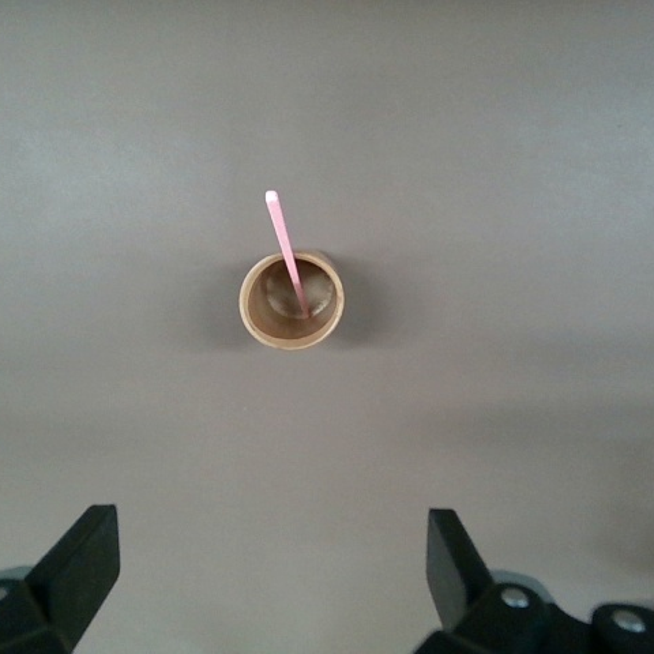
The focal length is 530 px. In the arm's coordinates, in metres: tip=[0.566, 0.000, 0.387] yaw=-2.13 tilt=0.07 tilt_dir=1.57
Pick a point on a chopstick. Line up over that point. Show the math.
Chopstick: at (288, 254)
Where the gripper would land: (320, 329)
Gap right in the image: about -0.018 m
Gap up in the image: about 0.080 m
Image right, in the arm's axes = (cos(yaw), sin(yaw)) = (cos(-2.13), sin(-2.13)) = (-0.531, -0.848)
Image up, in the arm's axes = (-sin(yaw), cos(yaw)) = (0.848, -0.531)
Move = gap right * image right + gap up * image up = -0.018 * (-0.531, -0.848) + 0.080 * (0.848, -0.531) = (0.077, -0.027) m
New position = tip + move = (0.566, 0.000) + (0.077, -0.027) = (0.643, -0.027) m
Length of the move = sqrt(0.077^2 + (-0.027)^2) = 0.082 m
Lined up already (within 0.02 m)? 0.082 >= 0.02, so no
